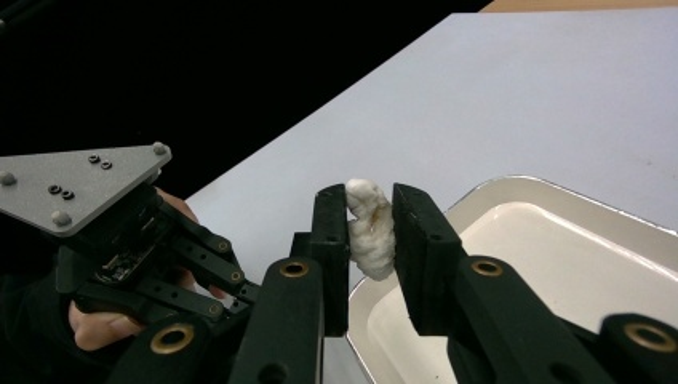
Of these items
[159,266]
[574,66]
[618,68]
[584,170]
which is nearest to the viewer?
[159,266]

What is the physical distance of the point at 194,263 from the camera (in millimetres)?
200

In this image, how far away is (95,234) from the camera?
0.541 feet

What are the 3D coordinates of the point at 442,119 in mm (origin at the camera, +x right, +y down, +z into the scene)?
(103, -71, 343)

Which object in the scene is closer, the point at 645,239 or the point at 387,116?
the point at 645,239

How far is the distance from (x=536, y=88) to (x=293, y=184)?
0.837ft

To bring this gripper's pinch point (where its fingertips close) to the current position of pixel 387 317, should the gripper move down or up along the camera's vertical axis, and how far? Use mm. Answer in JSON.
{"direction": "down", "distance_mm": 72}

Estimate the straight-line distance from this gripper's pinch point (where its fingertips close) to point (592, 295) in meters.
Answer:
0.136

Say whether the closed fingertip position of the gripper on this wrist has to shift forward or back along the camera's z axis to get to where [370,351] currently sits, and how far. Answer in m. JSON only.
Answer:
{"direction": "forward", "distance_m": 0.088}

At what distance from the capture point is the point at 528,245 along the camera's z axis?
20.3 cm

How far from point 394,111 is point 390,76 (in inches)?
3.98

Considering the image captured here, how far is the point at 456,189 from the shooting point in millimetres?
266

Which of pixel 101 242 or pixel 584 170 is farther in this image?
pixel 584 170

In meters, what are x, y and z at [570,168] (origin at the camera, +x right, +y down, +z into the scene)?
(0.154, -0.015, 0.229)

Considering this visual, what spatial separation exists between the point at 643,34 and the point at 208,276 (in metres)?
0.388

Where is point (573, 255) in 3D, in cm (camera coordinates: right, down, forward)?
(12.7, 3.5, 18.7)

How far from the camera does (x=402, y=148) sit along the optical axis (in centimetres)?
34.0

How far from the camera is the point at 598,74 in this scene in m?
0.281

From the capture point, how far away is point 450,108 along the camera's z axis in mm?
350

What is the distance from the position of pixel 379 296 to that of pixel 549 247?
0.103 meters

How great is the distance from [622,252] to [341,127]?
12.47 inches

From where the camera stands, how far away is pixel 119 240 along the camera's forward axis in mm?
175

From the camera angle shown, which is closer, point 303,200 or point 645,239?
point 645,239

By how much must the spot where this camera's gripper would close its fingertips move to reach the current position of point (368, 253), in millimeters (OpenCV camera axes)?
(-1, 10, -19)

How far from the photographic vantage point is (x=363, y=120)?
0.420 metres

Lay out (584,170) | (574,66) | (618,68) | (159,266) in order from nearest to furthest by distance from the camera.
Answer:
1. (159,266)
2. (584,170)
3. (618,68)
4. (574,66)

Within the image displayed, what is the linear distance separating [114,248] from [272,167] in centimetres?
28.0
